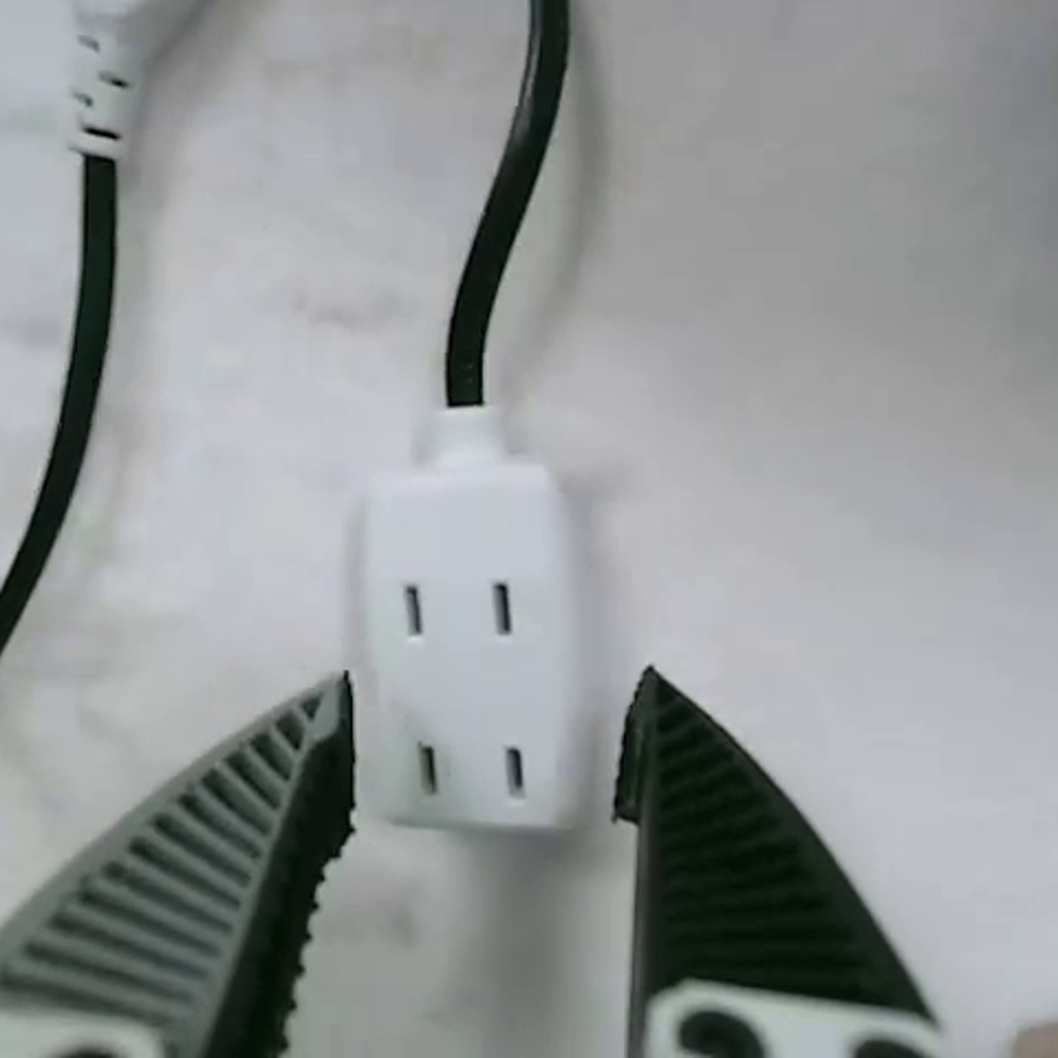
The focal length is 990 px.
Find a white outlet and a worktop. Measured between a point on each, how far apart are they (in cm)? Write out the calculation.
White outlet: pixel (468, 640), depth ≈ 14.6 cm
Worktop: pixel (851, 329), depth ≈ 12.7 cm
Gap across the image ≈ 6.3 cm
Depth gap = 14.6 − 12.7 = 1.9 cm
Straight-line distance = √(gap across the image² + depth gap²) = √(6.3² + 1.9²) = 6.6 cm
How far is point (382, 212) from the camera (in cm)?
14.3
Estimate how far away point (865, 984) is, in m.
0.079
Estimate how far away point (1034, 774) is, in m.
0.128
